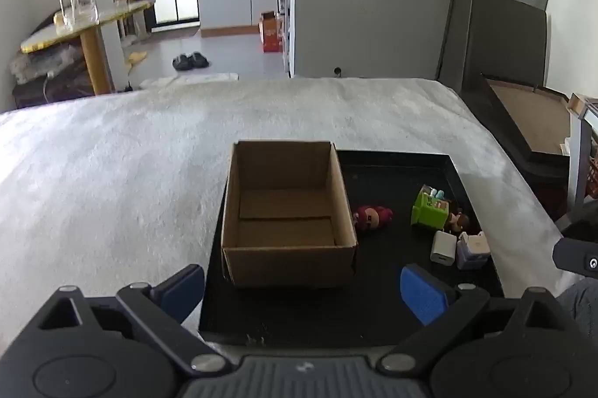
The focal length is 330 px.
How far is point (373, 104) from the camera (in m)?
0.809
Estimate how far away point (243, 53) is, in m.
2.314
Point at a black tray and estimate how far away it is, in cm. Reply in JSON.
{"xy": [362, 313], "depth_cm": 39.3}
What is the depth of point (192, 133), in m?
0.697
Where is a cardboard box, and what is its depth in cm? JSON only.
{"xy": [287, 215], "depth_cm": 50.1}
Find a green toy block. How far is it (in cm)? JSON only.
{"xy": [430, 211], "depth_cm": 46.7}
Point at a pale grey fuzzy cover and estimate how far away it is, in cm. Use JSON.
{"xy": [100, 193], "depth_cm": 54.2}
